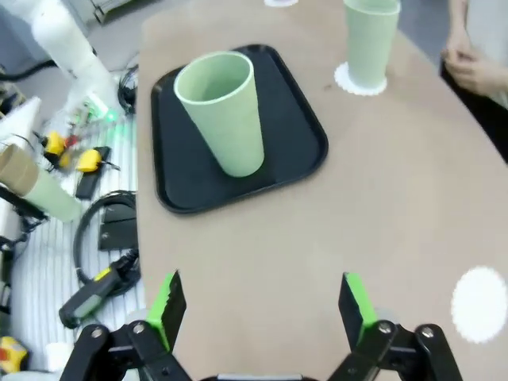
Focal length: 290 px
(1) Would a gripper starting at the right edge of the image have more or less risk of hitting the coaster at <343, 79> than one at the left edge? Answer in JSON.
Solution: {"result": "more"}
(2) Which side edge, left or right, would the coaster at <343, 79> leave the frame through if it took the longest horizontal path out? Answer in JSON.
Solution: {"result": "left"}
